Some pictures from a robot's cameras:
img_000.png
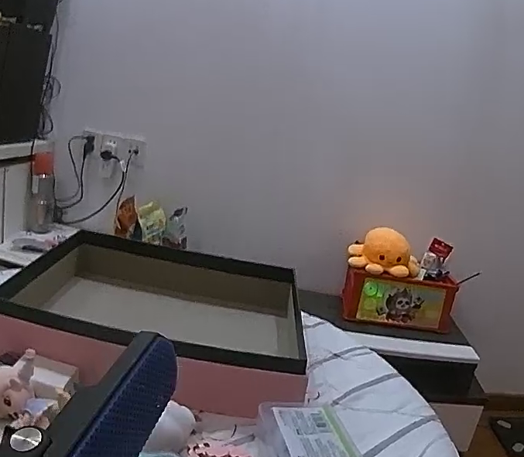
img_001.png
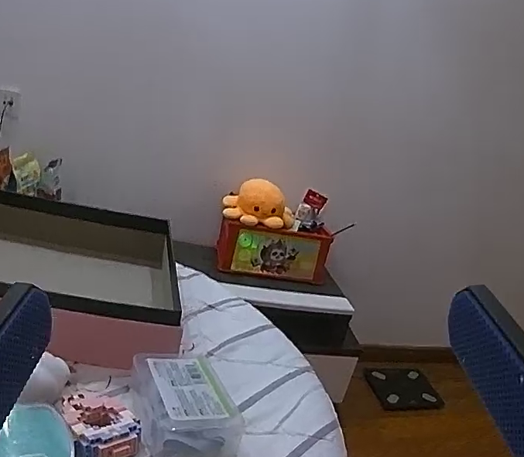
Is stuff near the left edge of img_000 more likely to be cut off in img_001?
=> yes
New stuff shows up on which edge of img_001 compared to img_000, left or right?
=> right
